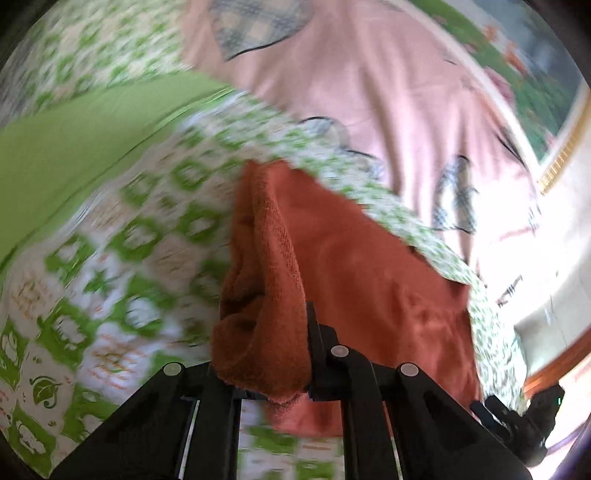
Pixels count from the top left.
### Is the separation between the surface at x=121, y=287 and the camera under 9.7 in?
yes

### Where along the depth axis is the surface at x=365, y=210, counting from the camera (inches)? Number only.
14

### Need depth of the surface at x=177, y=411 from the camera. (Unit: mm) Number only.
54

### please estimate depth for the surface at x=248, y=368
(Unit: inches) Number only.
3

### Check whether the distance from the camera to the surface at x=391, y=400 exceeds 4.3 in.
no

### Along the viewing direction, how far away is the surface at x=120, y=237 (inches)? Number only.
6

